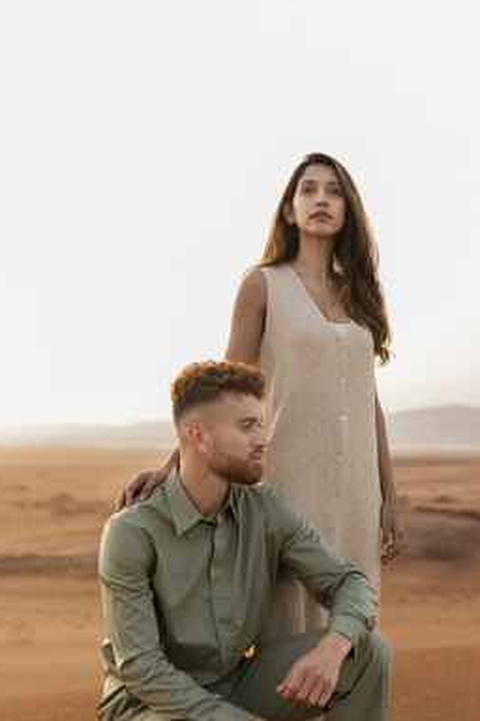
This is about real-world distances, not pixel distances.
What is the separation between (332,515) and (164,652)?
0.79m

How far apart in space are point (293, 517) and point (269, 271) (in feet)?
3.02

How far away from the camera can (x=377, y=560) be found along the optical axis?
4068mm

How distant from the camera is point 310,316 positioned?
3978mm

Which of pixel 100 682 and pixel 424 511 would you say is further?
pixel 424 511

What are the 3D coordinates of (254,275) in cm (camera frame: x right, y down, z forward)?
(5, -29, 408)

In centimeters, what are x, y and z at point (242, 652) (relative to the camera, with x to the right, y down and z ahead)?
(1, 87, 358)

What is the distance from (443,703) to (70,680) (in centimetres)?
234

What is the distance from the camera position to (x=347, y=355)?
13.1 ft

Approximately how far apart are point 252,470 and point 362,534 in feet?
2.51

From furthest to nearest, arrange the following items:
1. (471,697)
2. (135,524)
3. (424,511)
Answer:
(424,511) → (471,697) → (135,524)

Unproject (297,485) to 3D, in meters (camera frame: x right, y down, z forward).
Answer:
(0.19, 0.41, 3.93)

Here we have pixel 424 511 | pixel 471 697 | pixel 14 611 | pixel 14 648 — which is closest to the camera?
pixel 471 697

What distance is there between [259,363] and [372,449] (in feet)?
1.57

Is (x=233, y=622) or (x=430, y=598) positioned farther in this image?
(x=430, y=598)

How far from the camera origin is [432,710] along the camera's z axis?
606 cm

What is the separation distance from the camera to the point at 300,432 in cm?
394

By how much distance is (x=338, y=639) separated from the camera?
333cm

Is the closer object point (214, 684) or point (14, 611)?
point (214, 684)

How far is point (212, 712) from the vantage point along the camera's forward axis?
323 cm

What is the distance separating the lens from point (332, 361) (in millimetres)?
3965

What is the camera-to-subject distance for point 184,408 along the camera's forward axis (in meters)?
3.44

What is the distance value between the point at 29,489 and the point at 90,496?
231 centimetres
